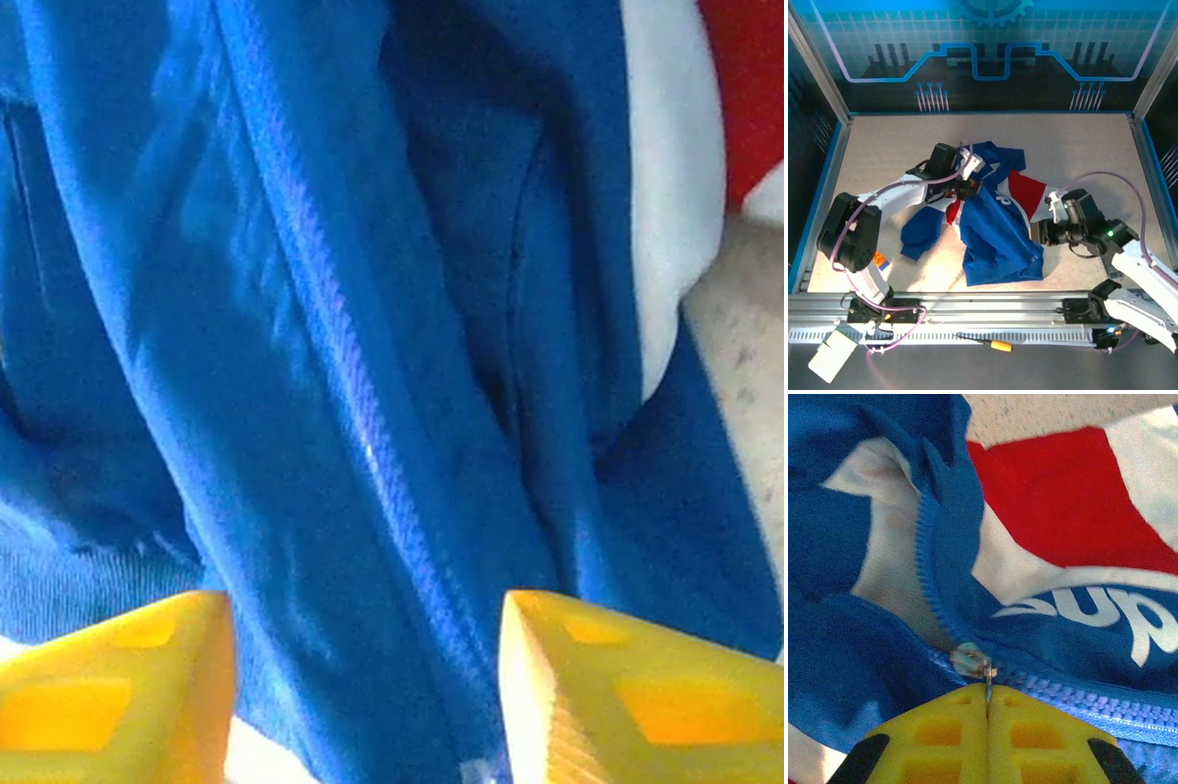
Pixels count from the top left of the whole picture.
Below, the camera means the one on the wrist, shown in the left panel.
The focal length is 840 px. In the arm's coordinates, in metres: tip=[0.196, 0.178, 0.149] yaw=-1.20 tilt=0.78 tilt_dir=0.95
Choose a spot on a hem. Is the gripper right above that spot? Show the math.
Hem: pixel (98, 553)
Going straight down, the gripper lands at: (547, 566)
Offset right in the picture ~ -0.143 m
Offset up in the picture ~ -0.007 m
Picture right, in the arm's axes = (cos(yaw), sin(yaw)) = (cos(-1.20), sin(-1.20)) = (0.362, -0.932)
Picture up, in the arm's axes = (-sin(yaw), cos(yaw)) = (0.932, 0.362)
Move = offset right * picture right + offset up * picture up = -0.143 * (0.362, -0.932) + (-0.007) * (0.932, 0.362) = (-0.058, 0.131) m
New position = tip + move = (0.196, 0.178) + (-0.058, 0.131) = (0.138, 0.309) m
Length of the move = sqrt((-0.058)**2 + 0.131**2) = 0.143 m
Lined up (within 0.02 m)? 0.143 >= 0.02, so no
